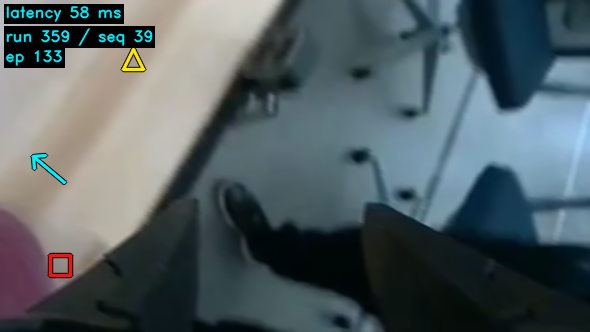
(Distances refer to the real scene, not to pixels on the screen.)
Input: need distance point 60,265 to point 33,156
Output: 71 millimeters
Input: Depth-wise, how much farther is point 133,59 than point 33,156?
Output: 47 millimeters
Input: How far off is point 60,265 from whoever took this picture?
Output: 294 millimeters
